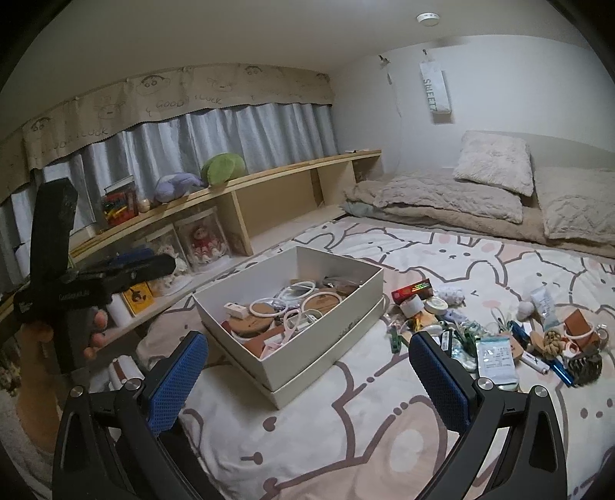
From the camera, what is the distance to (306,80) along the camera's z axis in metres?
1.18

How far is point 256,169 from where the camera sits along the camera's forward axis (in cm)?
113.6

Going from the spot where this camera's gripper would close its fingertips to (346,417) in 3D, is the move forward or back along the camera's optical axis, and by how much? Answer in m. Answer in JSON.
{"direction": "forward", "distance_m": 0.160}

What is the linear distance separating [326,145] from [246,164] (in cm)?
60.6

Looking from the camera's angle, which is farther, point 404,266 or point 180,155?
point 180,155

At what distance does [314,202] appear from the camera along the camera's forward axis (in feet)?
4.51

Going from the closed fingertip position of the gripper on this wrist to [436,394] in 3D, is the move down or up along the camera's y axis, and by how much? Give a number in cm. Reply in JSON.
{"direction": "down", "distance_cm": 1.8}

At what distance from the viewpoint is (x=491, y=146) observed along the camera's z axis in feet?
2.39

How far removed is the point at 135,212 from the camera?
551mm

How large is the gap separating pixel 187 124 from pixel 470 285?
120.4 cm

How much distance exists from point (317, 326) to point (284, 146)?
1.17 metres

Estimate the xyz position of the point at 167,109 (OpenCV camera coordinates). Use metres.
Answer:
(-0.616, -0.673, 0.725)

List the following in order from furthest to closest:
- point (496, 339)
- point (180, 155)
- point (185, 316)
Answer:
1. point (180, 155)
2. point (185, 316)
3. point (496, 339)

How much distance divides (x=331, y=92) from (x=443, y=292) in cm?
153.5

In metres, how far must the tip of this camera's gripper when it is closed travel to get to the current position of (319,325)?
0.22

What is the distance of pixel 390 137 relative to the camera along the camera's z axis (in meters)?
1.25

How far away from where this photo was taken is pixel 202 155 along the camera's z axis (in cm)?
91.3

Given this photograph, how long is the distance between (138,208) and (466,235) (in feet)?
3.60

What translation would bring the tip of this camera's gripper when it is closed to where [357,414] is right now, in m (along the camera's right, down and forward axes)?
(0.068, 0.181, 0.161)

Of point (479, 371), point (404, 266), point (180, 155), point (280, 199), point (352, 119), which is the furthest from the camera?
point (352, 119)

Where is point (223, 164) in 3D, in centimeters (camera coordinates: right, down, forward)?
(-27.9, -32.3, 68.0)

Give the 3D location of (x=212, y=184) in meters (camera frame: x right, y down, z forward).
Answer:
(-0.307, -0.256, 0.677)

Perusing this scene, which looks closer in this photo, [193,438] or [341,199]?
[193,438]

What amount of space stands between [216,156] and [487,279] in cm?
88.8

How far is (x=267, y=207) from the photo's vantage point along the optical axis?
115.5cm

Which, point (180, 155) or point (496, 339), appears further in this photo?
point (180, 155)

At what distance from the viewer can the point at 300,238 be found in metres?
0.94
